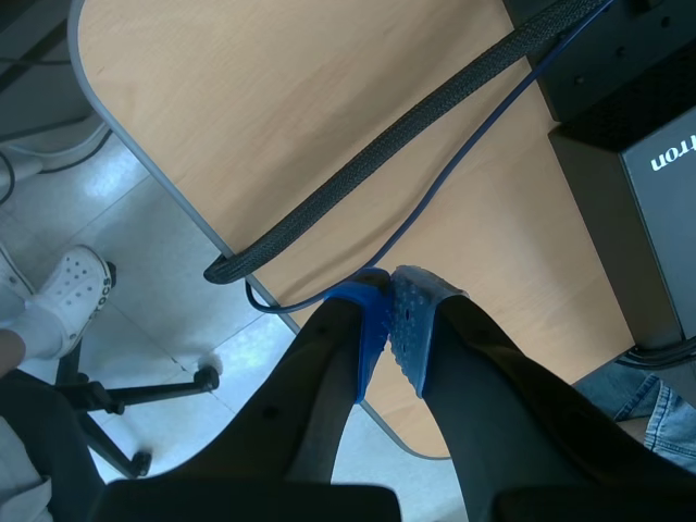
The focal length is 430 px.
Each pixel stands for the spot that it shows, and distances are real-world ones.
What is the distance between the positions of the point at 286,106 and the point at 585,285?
0.891ft

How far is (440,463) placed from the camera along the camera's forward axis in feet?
4.645

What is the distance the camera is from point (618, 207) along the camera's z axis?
0.887ft

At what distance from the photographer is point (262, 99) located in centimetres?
26.8

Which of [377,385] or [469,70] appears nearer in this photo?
[469,70]

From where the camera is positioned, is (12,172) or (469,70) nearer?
(469,70)

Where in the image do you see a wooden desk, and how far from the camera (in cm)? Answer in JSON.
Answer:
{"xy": [327, 120], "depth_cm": 27.7}

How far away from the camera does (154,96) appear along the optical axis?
26.2cm

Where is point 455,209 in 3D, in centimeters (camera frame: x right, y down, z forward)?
(7.5, -4.4, 31.0)

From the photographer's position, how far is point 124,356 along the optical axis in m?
1.153

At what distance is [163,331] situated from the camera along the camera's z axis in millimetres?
1133

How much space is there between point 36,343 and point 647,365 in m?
0.978

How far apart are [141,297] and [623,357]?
3.450ft

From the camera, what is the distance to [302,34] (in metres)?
0.256

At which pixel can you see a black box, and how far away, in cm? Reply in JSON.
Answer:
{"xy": [654, 185], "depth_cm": 24.8}

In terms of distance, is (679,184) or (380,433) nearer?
(679,184)

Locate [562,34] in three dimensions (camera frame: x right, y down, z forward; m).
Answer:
(0.129, -0.144, 0.258)

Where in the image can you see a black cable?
(360,173)

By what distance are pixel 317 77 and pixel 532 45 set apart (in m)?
0.126

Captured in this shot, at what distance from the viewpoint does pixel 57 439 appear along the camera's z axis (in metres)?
0.645
